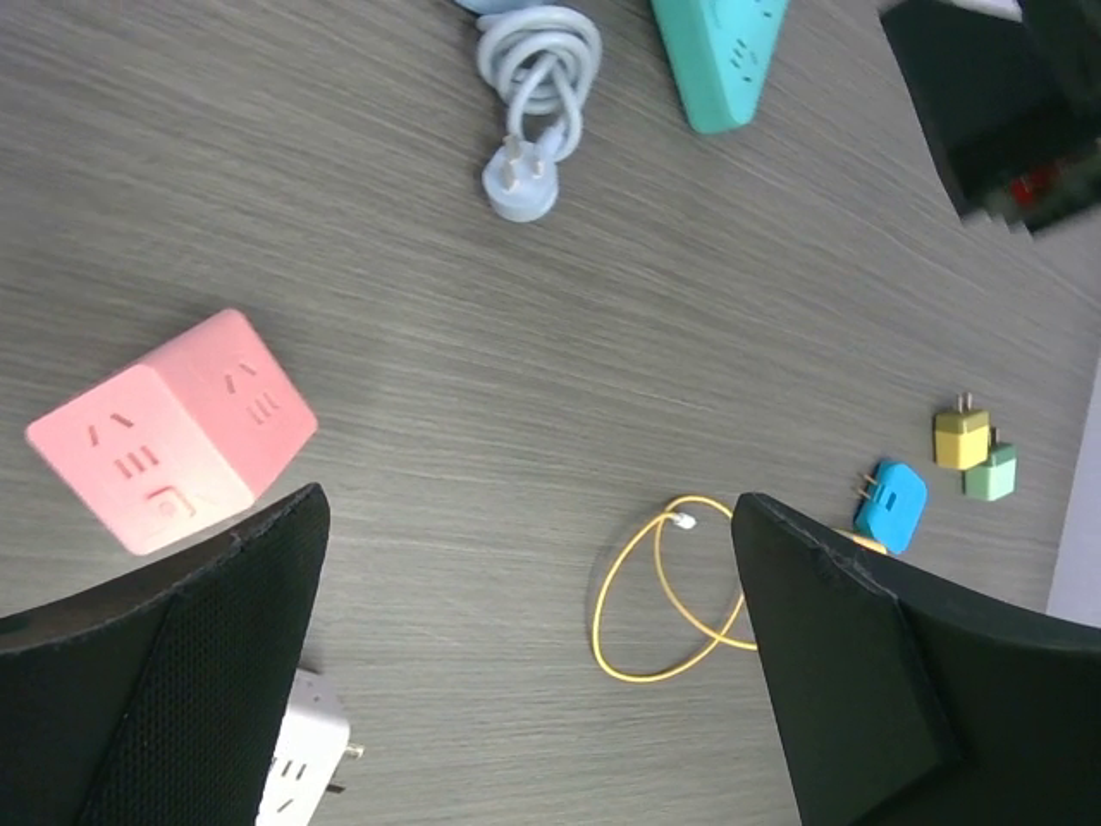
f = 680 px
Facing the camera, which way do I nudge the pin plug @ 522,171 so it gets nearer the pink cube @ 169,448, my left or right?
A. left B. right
B. right

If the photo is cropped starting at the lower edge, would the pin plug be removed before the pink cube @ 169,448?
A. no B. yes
A. no

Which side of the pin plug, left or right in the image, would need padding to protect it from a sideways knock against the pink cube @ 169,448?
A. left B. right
A. left

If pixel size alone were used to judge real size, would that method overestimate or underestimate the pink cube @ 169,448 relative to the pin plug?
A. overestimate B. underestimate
A. overestimate

